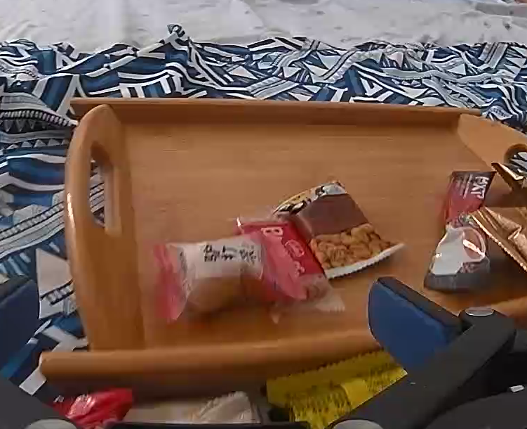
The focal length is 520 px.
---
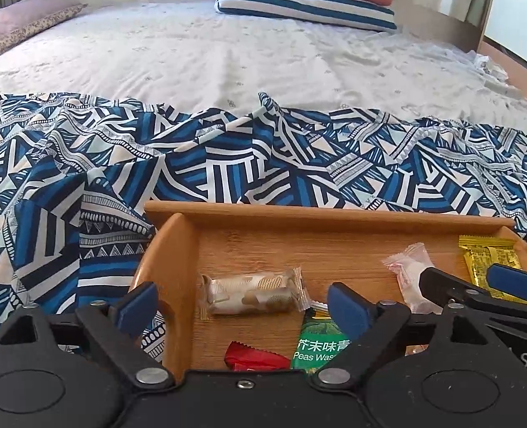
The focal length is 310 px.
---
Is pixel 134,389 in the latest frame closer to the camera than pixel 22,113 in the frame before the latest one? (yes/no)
Yes
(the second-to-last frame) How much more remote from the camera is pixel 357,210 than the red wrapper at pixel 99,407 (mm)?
132 mm
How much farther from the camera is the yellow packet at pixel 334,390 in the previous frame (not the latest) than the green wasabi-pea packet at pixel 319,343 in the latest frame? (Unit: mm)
47 mm
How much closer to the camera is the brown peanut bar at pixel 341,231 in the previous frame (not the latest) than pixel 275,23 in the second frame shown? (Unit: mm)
501 mm
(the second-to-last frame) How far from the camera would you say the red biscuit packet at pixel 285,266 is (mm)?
254 mm
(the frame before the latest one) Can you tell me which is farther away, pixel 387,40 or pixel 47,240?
Pixel 387,40
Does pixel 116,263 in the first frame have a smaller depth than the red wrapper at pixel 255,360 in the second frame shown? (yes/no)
No
